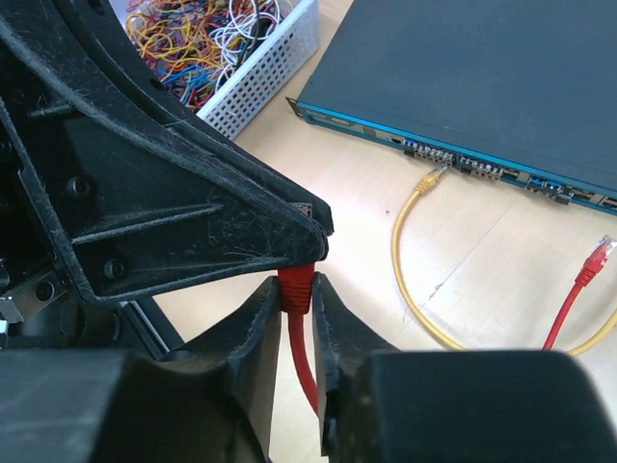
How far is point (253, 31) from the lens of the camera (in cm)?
45.5

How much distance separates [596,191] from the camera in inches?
13.46

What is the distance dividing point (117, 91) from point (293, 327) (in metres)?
0.10

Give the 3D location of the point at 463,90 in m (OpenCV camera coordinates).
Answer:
(0.166, -0.157, 0.410)

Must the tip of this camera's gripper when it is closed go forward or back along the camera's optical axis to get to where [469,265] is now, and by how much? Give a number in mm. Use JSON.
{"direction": "forward", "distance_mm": 248}

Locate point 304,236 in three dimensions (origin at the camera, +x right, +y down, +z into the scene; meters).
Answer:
(-0.002, 0.001, 0.125)

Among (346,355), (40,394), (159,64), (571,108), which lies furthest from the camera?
(159,64)

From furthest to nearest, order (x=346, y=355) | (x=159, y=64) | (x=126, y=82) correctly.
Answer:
(x=159, y=64), (x=126, y=82), (x=346, y=355)

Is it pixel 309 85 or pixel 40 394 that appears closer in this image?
pixel 40 394

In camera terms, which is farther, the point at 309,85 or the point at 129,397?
the point at 309,85

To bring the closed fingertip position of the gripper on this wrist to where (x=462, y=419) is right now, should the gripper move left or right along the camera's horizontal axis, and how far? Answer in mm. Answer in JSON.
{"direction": "right", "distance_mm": 17}

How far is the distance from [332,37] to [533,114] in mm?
301

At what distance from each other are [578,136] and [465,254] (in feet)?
0.50

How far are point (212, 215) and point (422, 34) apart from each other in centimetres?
43.1

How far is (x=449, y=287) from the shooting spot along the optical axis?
398mm

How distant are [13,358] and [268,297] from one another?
82mm

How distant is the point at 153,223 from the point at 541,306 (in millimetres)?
372

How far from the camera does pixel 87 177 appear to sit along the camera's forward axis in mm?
120

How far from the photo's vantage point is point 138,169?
0.12 metres

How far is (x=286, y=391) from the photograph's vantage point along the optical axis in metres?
0.42

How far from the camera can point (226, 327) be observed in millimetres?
92

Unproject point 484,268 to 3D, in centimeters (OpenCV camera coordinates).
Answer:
(18.0, 3.5, 39.2)

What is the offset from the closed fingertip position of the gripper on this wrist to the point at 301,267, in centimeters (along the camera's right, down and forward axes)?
(0.2, -0.7, -1.4)

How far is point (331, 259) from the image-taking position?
0.45 meters

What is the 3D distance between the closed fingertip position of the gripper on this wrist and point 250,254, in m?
0.03

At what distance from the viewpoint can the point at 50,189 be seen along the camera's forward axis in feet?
0.37

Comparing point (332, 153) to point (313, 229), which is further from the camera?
point (332, 153)
